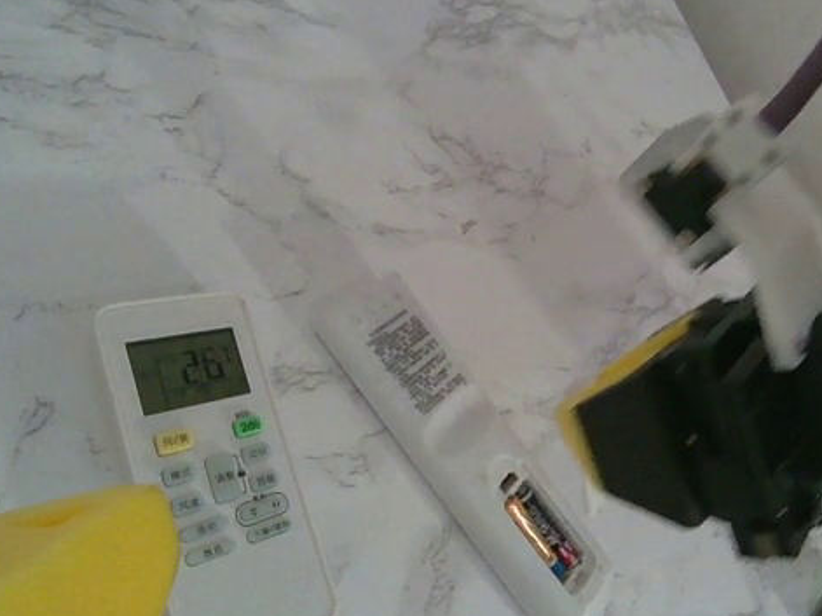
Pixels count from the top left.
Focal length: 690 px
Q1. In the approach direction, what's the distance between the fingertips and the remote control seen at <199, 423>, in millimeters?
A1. approx. 120 mm

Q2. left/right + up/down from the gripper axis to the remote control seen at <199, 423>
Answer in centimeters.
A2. 11 cm left, then 8 cm down

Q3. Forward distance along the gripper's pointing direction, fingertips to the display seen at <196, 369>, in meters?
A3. approx. 0.13 m

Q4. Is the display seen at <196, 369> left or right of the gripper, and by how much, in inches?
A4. 5 in left

